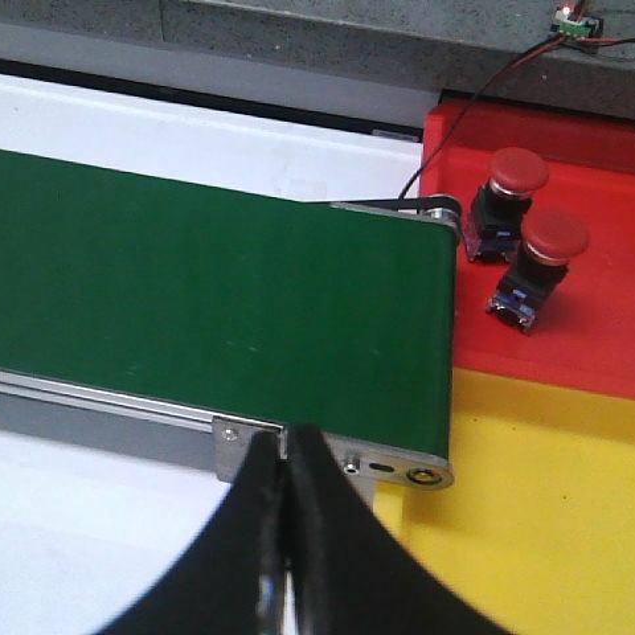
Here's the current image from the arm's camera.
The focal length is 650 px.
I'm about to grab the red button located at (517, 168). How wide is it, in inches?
1.4 inches.
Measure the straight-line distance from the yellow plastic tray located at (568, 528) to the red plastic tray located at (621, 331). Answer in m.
0.147 metres.
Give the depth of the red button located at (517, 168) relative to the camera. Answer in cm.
40.9 centimetres.
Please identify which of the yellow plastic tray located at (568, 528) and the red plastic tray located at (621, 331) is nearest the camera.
The yellow plastic tray.
